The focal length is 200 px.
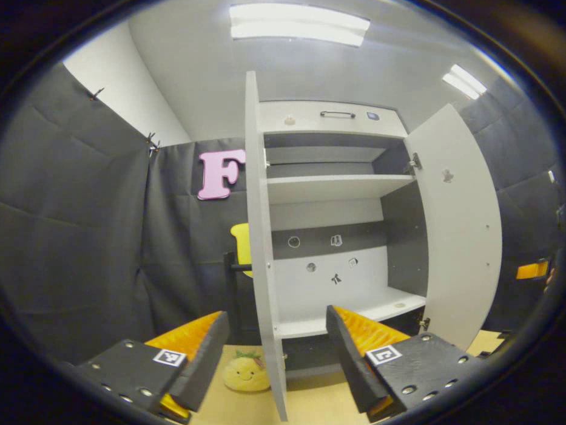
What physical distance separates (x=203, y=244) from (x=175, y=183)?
17.41 inches

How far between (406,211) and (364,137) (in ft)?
1.058

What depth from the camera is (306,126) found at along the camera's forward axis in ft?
1.656

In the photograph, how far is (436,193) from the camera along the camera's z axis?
42.1 centimetres

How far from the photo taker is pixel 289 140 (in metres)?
0.554

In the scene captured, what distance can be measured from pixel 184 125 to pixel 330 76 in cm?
209.4

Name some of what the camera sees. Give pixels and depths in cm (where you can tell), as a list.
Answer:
- white shoe cabinet (334, 189): 56.8 cm
- drawer (336, 115): 52.5 cm
- yellow plush toy (245, 373)

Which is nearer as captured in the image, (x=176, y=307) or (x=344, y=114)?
(x=344, y=114)

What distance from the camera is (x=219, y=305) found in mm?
864

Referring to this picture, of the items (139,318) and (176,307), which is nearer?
(139,318)

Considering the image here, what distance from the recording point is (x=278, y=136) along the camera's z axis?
0.528 meters

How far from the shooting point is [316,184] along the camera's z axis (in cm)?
50.3

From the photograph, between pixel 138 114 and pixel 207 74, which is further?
pixel 207 74

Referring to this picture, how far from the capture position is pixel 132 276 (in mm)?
702

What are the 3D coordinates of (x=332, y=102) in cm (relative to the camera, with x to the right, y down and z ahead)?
(17.2, -42.1, 54.2)

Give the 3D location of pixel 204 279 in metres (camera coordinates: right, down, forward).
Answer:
(-0.404, 0.393, 0.887)

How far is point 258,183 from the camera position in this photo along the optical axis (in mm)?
226
